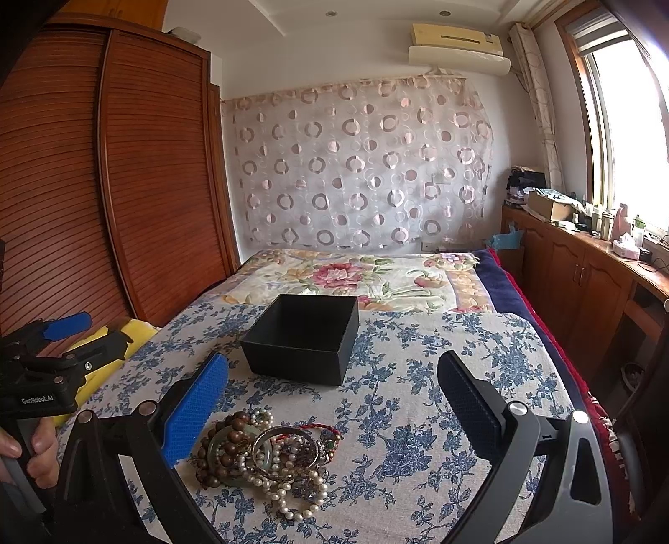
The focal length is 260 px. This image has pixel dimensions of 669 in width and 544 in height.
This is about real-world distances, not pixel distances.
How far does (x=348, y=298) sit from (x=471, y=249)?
2018 mm

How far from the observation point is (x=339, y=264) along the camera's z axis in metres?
1.444

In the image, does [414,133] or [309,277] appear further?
[414,133]

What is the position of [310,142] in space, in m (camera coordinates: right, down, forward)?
(-0.196, -1.179, 1.949)

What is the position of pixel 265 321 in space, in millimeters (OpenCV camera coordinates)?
(-99, 56, 363)

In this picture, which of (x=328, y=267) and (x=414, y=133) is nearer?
(x=328, y=267)

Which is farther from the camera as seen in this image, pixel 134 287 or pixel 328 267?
pixel 328 267

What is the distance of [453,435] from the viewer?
0.207 meters

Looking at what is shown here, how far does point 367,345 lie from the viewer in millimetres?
363

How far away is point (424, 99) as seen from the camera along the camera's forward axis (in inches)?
63.30

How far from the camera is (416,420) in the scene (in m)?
0.234

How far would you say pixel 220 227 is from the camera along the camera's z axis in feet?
4.565

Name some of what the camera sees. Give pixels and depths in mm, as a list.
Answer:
- cloth (418, 377): 292 mm
- floral quilt (356, 280): 1243 mm

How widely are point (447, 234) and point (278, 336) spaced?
201.1cm

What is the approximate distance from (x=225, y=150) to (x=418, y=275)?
207.3cm

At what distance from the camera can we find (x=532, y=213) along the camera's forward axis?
1386 mm

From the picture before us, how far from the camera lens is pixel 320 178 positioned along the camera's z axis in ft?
6.791

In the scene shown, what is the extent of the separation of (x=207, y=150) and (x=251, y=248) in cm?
134.2
